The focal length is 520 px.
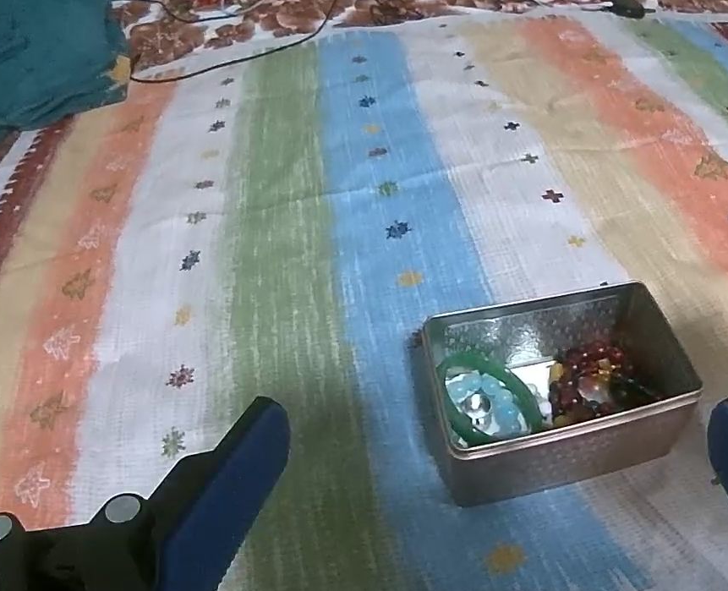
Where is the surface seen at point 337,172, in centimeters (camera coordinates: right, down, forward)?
(-2.9, -12.1, 51.1)

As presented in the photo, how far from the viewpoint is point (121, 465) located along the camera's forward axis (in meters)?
0.322

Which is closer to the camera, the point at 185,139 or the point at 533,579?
the point at 533,579

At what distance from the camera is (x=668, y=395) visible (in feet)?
0.862

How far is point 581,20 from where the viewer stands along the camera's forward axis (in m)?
0.720

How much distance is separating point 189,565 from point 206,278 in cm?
37.5

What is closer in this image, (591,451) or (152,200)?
(591,451)

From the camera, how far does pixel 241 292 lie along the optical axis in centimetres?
41.6

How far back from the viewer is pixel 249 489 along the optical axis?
0.099 metres

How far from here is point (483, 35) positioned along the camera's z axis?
2.293ft

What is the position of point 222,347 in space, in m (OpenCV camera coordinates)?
(-0.107, 0.039, 0.380)

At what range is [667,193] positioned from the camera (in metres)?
0.426

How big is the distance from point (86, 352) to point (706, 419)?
0.472 m

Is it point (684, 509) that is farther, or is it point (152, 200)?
point (152, 200)

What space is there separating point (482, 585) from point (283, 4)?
93.0cm

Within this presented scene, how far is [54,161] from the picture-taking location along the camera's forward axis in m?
0.621

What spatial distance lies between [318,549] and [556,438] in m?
0.147

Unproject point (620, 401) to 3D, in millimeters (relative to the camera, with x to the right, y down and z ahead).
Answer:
(162, 71, 302)

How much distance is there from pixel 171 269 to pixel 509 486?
33.3 cm

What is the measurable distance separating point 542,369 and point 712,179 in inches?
11.90

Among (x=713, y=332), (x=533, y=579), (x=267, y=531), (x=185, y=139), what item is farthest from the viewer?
(x=185, y=139)

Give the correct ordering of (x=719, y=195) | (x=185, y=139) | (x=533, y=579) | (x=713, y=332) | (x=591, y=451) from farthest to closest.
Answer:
(x=185, y=139)
(x=719, y=195)
(x=713, y=332)
(x=591, y=451)
(x=533, y=579)

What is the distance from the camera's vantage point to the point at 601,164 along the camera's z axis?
18.13 inches
